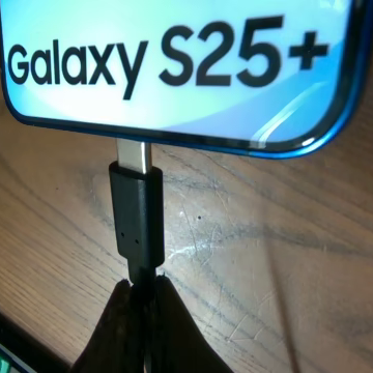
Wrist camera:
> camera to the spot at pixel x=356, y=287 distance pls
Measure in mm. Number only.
206
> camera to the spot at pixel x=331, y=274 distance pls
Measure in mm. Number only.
208
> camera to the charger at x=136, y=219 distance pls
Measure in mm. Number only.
82
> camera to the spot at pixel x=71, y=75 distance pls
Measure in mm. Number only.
67
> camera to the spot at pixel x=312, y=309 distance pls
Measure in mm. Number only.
215
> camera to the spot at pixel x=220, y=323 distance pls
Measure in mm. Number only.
232
